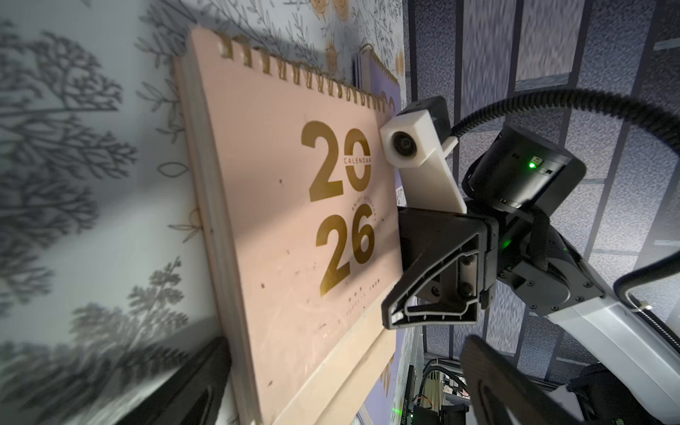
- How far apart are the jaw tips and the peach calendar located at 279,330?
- 2.7 cm
